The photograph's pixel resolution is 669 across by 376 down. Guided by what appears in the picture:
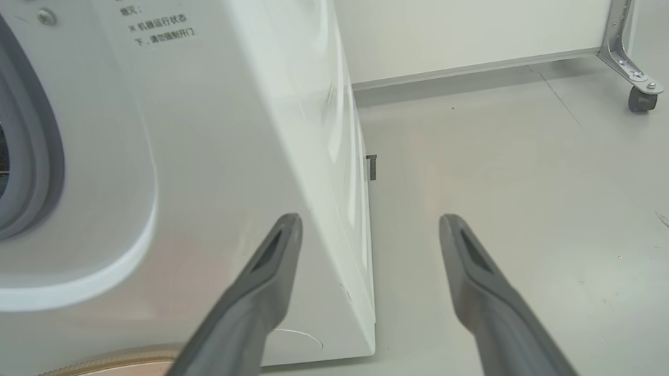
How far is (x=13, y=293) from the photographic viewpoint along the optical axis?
13.37 inches

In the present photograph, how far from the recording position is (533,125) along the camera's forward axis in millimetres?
723

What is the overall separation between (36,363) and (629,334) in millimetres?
728

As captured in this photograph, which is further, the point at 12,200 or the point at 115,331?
the point at 115,331

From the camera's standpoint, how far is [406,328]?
0.462 m

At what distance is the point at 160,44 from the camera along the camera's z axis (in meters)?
0.174

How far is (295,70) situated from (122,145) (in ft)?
0.401

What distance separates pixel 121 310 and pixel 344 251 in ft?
0.716

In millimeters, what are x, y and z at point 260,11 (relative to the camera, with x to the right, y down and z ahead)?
(-40, -95, 200)

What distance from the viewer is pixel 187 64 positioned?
181 mm

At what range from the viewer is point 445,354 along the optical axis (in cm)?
42.2

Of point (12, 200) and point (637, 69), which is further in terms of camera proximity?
point (637, 69)

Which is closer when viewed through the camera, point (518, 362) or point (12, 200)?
point (518, 362)

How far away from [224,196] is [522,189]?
541 millimetres

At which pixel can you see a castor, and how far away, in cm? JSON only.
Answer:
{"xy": [639, 96], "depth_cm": 65.7}

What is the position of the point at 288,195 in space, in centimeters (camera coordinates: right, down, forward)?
(-3.1, 0.5, 23.8)

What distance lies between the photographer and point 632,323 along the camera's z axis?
0.393 metres

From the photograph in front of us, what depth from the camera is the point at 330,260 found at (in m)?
0.288

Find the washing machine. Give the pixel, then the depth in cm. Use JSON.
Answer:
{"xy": [220, 114], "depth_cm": 19.8}
